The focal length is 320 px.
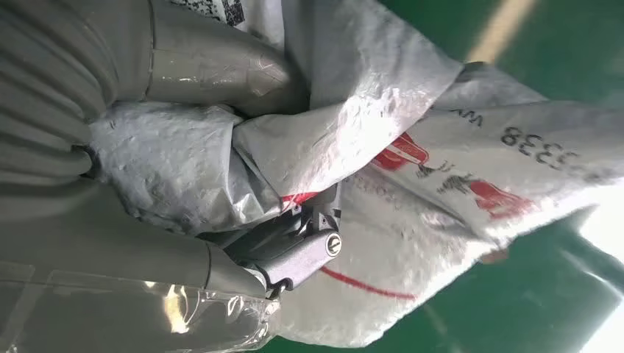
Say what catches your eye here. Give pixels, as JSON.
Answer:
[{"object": "crumpled grey plastic mailer package", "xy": [412, 183]}]

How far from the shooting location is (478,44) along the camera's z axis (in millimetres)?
189
